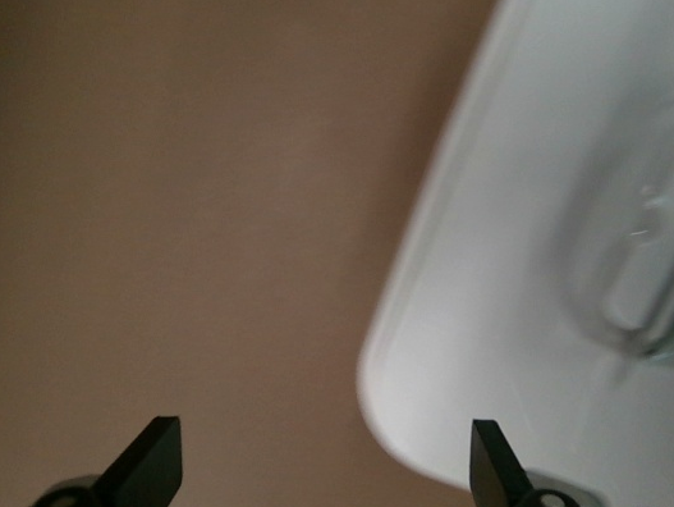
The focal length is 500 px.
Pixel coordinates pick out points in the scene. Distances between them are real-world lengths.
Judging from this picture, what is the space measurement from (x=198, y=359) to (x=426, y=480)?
5.65 inches

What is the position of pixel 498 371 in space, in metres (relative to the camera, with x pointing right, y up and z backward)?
(0.079, -0.058, -0.239)

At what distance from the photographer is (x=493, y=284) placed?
0.748 feet

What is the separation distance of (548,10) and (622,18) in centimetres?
3.0

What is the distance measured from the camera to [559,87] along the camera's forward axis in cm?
20.3

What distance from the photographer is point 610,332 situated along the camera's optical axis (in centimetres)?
22.9

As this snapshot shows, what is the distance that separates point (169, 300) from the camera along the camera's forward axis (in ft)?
0.891

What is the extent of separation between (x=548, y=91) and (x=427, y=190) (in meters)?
0.065

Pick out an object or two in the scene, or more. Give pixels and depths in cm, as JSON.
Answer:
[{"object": "lid", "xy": [562, 123], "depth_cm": 20.7}]

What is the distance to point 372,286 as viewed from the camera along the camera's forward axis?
241mm

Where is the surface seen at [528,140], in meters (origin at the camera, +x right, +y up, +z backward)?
(0.083, 0.049, -0.210)

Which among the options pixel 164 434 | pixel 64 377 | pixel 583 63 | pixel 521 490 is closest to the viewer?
pixel 521 490

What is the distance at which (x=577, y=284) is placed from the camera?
22.4 centimetres

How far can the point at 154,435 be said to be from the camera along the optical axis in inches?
5.47

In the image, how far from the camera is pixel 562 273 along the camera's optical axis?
0.733ft

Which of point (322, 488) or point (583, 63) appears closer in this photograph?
point (583, 63)

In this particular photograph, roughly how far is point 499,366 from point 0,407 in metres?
0.297

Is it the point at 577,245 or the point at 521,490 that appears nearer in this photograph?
the point at 521,490
